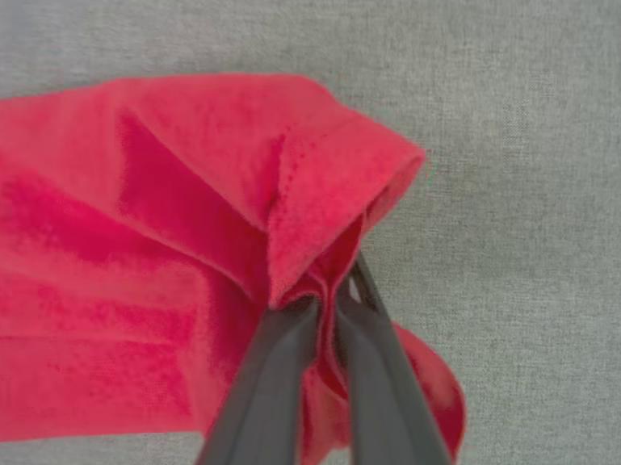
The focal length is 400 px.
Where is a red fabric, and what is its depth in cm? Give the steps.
Position in the image: (48, 212)
Edge pixels: (111, 433), (115, 81)
Size in the image = √((115 − 111)² + (433 − 81)²) = 352 px
Physical size ≈ 13.3 cm
Distance = focal length × physical size ÷ size in the image = 400 × 13.3 ÷ 352 = 15.1 cm
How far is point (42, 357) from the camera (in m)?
0.150
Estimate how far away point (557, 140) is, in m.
0.159
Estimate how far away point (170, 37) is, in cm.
16.0
